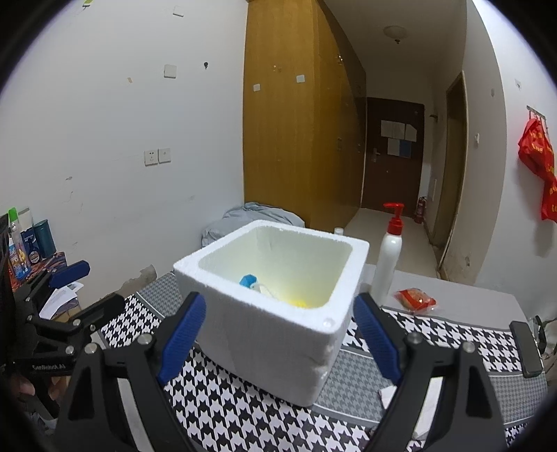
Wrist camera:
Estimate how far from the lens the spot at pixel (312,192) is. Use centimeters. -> The spot at pixel (312,192) has a depth from the camera of 146.9 centimeters.
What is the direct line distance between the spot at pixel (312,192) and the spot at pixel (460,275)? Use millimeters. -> The spot at pixel (312,192) and the spot at pixel (460,275) sit about 1344 millimeters from each other.
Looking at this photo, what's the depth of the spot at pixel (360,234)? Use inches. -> Along the camera's viewing axis, the spot at pixel (360,234) is 102.2 inches out.
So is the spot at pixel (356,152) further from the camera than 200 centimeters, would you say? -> Yes.
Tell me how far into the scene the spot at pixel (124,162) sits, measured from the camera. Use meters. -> From the lens, the spot at pixel (124,162) is about 0.819 meters away.
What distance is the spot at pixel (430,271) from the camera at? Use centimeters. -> The camera is separated from the spot at pixel (430,271) by 175.9 centimeters.
